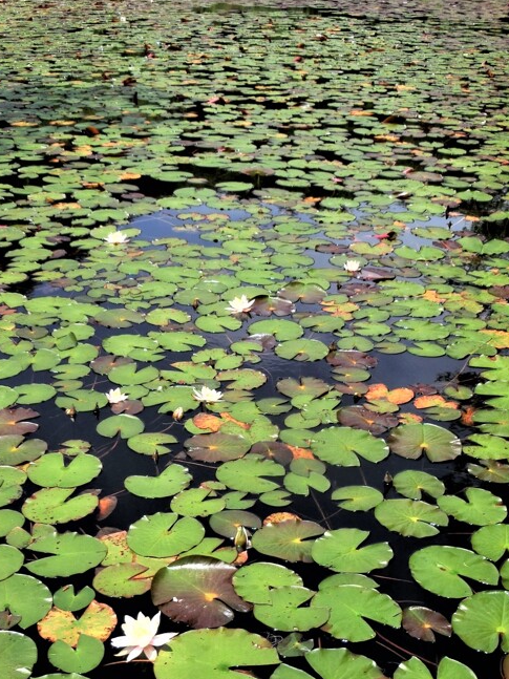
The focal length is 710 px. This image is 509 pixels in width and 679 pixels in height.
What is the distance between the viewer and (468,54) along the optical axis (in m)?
6.00

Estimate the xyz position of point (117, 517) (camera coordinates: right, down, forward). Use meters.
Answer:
(-0.24, 0.31, 1.24)

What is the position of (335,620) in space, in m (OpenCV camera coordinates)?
(0.12, 0.41, 1.02)

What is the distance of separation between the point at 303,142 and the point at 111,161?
3.07 ft

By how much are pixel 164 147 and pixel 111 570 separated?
2.62 metres

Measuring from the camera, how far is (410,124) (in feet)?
12.8

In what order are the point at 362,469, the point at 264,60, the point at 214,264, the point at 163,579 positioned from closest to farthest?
the point at 163,579 → the point at 362,469 → the point at 214,264 → the point at 264,60

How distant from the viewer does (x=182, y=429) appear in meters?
1.47

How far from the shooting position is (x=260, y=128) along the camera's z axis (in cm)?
372

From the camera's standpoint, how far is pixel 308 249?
7.75ft

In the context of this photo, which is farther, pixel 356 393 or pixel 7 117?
pixel 7 117

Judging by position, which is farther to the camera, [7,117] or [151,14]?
[151,14]

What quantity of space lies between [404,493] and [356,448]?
14 centimetres

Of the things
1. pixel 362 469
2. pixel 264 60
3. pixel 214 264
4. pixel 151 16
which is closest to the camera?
pixel 362 469

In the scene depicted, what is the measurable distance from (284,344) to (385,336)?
27cm

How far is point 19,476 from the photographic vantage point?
4.29 feet

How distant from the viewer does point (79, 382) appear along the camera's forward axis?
5.31ft

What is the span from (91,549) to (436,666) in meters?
0.56

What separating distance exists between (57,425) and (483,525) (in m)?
0.86

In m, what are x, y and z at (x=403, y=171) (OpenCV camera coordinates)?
(0.65, -0.73, 3.13)

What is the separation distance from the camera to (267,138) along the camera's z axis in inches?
141

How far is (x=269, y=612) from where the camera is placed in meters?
1.03

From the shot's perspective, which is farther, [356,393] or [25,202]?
[25,202]
